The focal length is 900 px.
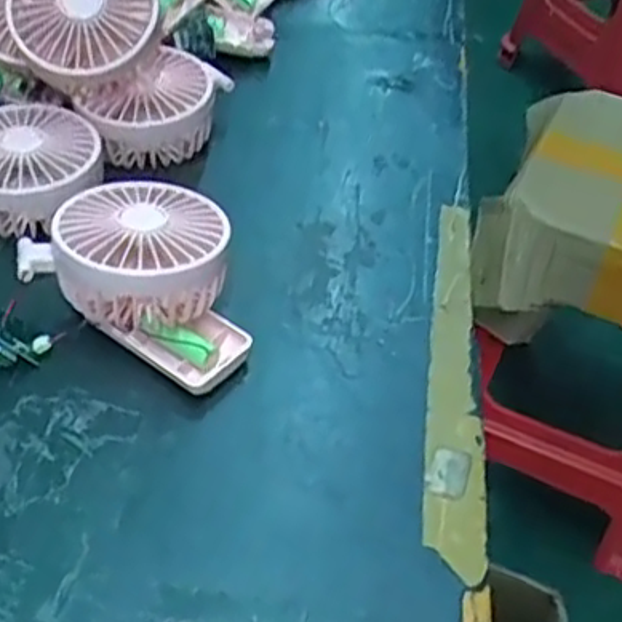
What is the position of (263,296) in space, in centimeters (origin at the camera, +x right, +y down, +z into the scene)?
(-2.7, -0.8, 49.5)

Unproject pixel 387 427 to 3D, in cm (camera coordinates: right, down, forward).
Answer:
(3.8, 5.8, 44.1)

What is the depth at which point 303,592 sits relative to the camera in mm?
377

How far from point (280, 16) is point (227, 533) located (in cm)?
46.6

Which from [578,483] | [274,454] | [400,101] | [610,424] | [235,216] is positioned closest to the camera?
[274,454]

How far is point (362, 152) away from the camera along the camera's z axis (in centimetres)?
59.1

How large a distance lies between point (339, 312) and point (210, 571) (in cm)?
17.1

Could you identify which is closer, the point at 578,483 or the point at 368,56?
the point at 368,56

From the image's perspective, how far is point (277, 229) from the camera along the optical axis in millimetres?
543

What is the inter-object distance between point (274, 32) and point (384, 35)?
0.084 m

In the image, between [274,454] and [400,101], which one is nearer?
[274,454]

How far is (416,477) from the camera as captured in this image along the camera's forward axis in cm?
42.0

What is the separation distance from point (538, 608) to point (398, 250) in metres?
0.466

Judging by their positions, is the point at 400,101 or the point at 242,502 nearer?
the point at 242,502

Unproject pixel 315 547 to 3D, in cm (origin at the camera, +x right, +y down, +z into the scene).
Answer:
(0.2, 10.5, 39.2)

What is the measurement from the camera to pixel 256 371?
18.24 inches

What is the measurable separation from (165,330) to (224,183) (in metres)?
0.146

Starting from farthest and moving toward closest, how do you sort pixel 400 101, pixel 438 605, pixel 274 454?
1. pixel 400 101
2. pixel 274 454
3. pixel 438 605

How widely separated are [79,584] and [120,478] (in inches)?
2.22

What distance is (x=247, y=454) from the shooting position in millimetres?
430

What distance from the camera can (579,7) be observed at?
6.285 ft

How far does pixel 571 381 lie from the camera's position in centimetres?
138.7

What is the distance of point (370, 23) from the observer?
71.4 cm
